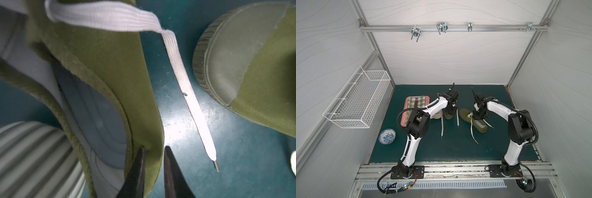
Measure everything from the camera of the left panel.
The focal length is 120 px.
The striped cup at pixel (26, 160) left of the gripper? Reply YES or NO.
YES

